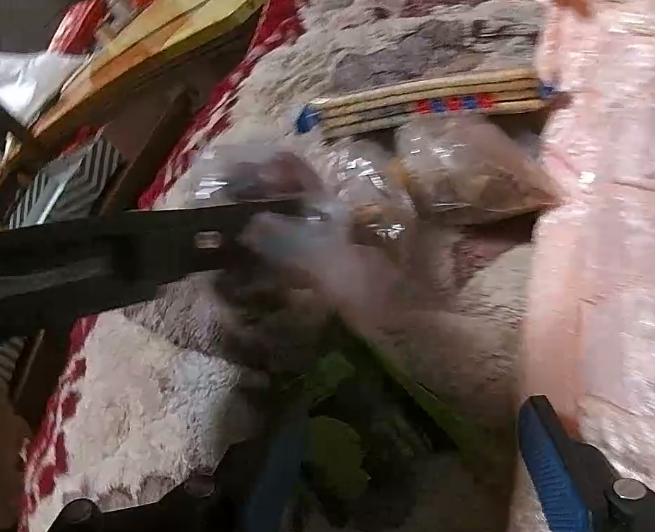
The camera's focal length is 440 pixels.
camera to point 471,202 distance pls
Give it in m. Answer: 0.161 m
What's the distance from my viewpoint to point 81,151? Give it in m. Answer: 0.408 m
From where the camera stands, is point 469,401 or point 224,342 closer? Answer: point 469,401
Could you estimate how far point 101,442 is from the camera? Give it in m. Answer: 0.213 m
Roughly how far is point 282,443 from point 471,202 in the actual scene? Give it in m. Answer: 0.114 m
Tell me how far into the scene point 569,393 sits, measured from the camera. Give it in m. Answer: 0.107 m
